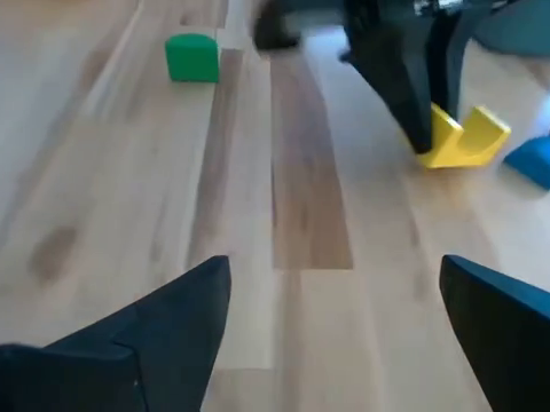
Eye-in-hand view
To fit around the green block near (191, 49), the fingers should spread 38 mm.
